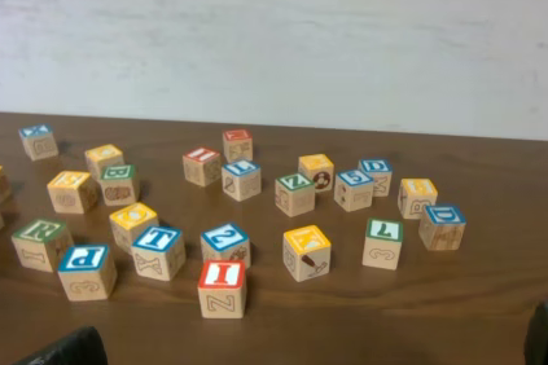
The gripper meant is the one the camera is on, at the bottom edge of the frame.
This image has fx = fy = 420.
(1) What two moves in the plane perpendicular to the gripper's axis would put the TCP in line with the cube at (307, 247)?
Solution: The gripper should go 0.004 m left and 0.093 m down.
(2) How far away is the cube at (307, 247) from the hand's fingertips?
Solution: Close to 0.234 m.
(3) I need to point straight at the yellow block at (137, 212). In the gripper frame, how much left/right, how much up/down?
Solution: Go 0.149 m left and 0.080 m down.
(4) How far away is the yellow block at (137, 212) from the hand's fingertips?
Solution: Close to 0.302 m.
